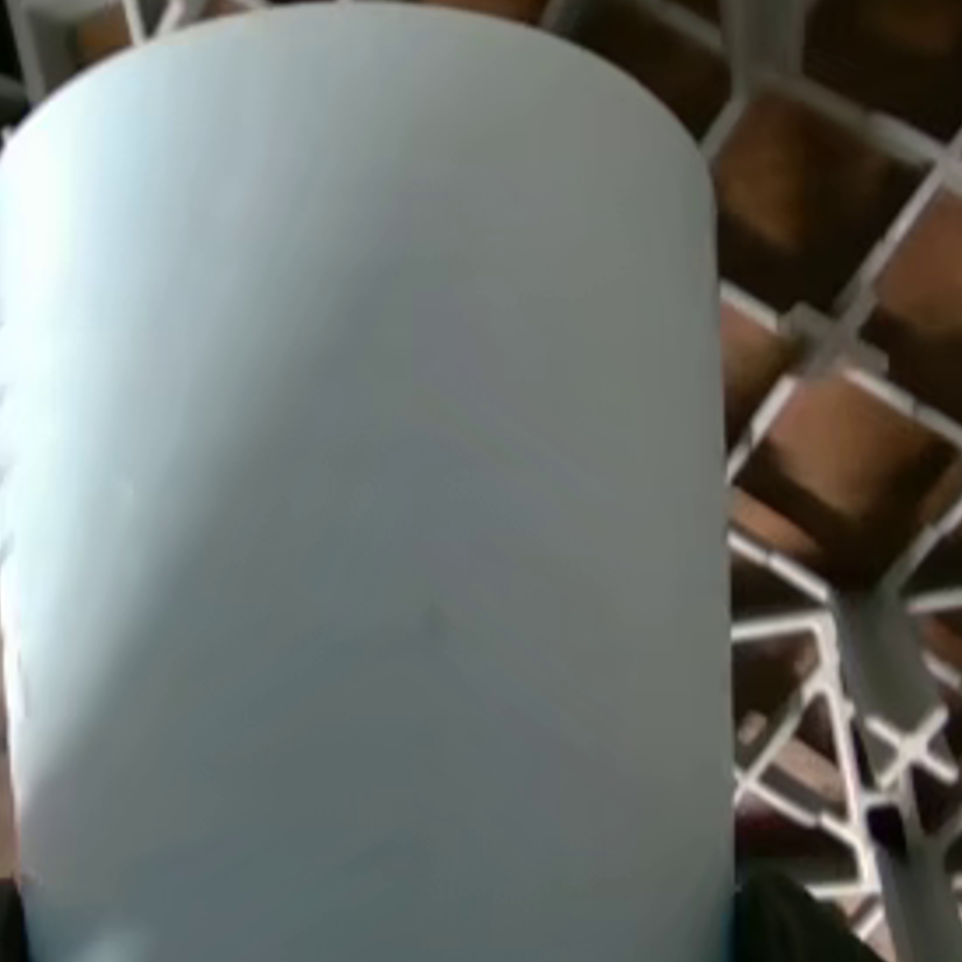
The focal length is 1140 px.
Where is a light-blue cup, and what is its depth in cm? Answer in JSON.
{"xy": [362, 596], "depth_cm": 7.5}
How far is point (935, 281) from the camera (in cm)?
21.3
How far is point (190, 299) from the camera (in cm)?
7.6
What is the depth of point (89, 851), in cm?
8.0
